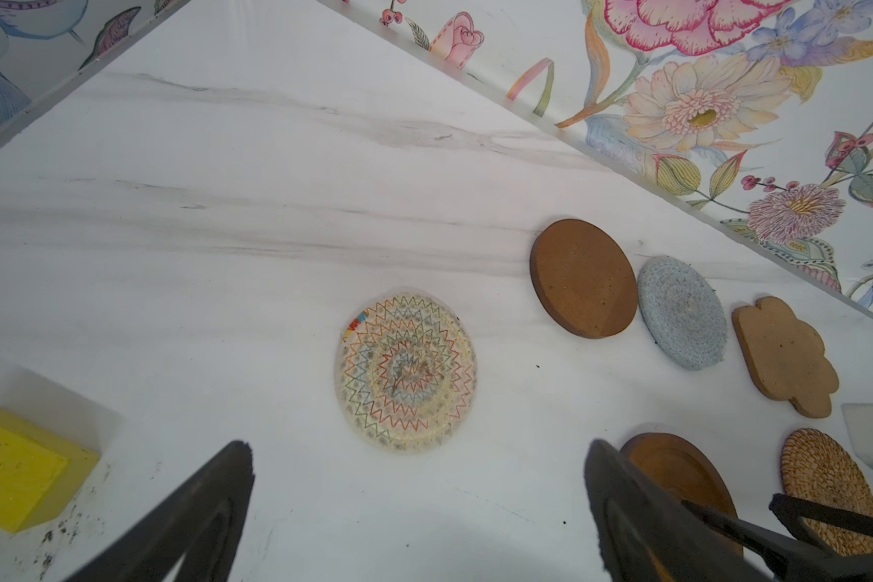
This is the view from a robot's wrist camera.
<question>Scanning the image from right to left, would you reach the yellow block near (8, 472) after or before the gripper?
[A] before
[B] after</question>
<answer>[B] after</answer>
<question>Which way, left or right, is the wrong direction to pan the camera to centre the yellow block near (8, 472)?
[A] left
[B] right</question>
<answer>[B] right</answer>
